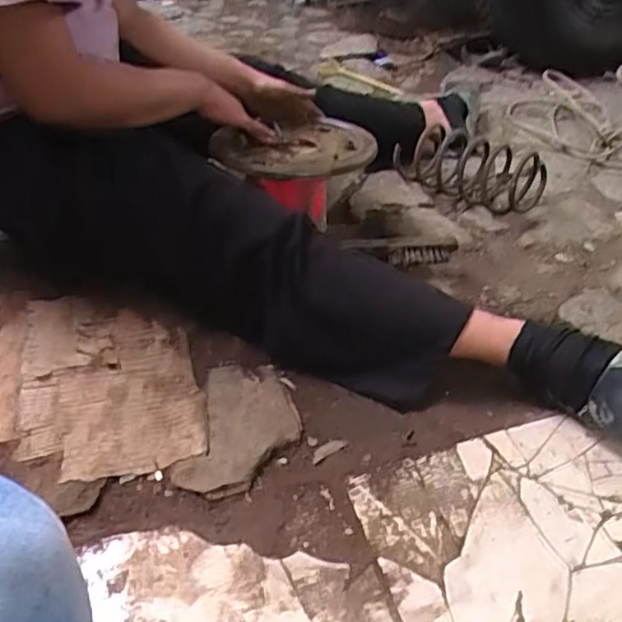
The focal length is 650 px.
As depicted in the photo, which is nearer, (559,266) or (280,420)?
(280,420)

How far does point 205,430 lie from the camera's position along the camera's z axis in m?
0.86

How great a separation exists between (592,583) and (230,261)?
24.03 inches

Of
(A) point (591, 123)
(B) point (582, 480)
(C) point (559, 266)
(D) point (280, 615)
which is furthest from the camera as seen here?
(A) point (591, 123)

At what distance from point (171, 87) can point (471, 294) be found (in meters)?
0.58

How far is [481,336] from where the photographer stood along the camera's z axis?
34.18 inches

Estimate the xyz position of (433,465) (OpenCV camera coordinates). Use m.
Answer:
(0.158, 0.200, 0.838)

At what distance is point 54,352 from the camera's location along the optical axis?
3.216 ft

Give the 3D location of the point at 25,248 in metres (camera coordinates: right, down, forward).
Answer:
(-0.456, -0.099, 1.036)

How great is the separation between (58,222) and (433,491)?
66.0 centimetres

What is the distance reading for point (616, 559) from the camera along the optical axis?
72.3 cm

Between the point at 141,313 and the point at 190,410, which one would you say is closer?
the point at 190,410

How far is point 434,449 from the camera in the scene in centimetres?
85.7

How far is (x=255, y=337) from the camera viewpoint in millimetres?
1071

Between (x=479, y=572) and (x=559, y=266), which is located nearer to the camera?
(x=479, y=572)

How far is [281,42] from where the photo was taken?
202.2cm

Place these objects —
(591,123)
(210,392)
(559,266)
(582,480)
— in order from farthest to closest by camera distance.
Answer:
1. (591,123)
2. (559,266)
3. (210,392)
4. (582,480)

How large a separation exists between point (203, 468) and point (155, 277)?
0.35m

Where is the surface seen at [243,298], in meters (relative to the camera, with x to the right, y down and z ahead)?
(-0.106, -0.020, 1.006)

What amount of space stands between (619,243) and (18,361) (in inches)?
40.89

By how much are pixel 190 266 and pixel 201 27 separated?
115.9cm

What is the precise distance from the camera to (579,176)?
1.37 meters

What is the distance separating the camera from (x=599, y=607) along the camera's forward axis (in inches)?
26.89
